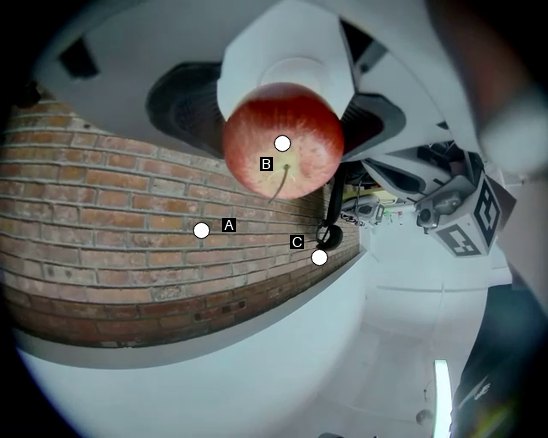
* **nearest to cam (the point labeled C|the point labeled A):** The point labeled A.
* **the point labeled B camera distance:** 60 mm.
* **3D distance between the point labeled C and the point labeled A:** 904 mm.
